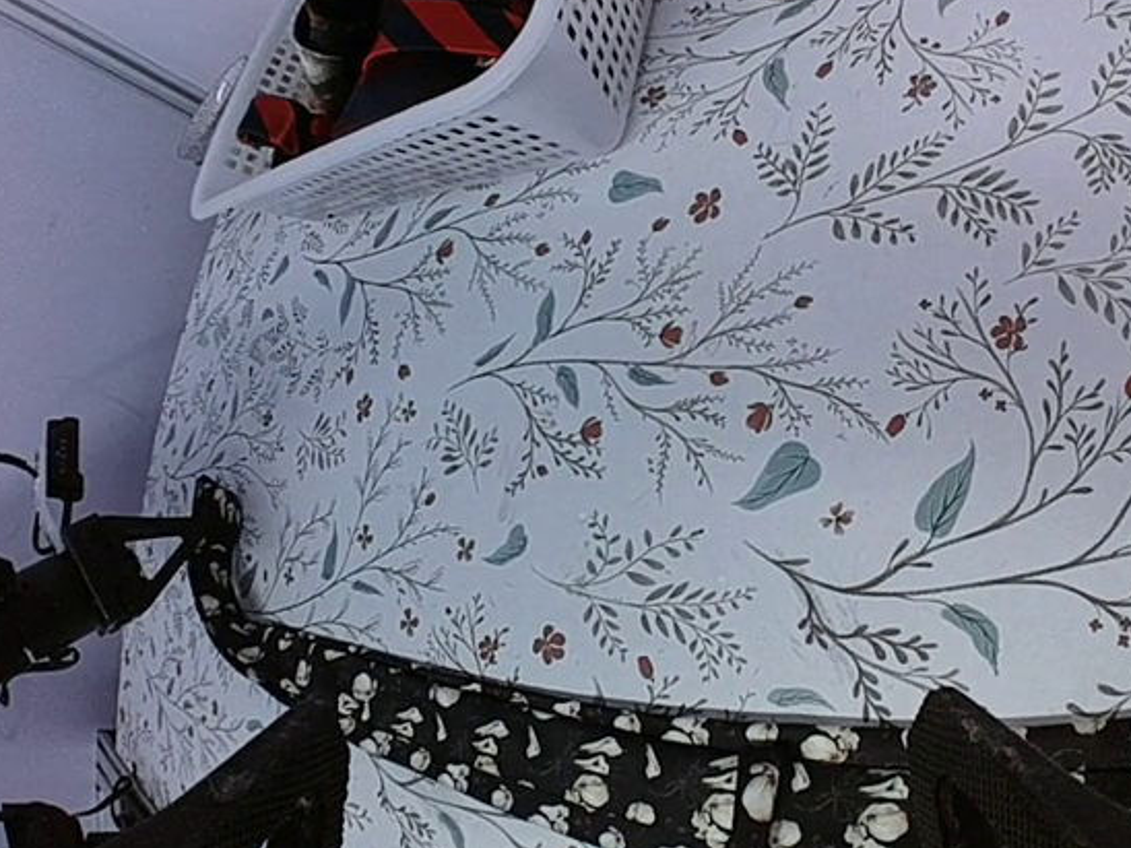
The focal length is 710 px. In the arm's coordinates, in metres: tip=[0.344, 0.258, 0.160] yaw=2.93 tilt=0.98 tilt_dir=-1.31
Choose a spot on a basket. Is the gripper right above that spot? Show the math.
Basket: pixel (547, 104)
Where the gripper would land: (884, 672)
Offset right in the picture ≈ -0.084 m
Offset up in the picture ≈ 0.228 m
Picture right, in the arm's axes = (cos(yaw), sin(yaw)) = (cos(2.93), sin(2.93)) = (-0.978, 0.210)
Picture up, in the arm's axes = (-sin(yaw), cos(yaw)) = (-0.210, -0.978)
Move = offset right · picture right + offset up · picture up = -0.084 · (-0.978, 0.210) + 0.228 · (-0.210, -0.978) = (0.034, -0.241) m
New position = tip + move = (0.344, 0.258) + (0.034, -0.241) = (0.378, 0.017) m
Distance to move = √(0.034² + (-0.241)²) = 0.243 m
Lined up (within 0.02 m)? 0.243 ≥ 0.02, so no
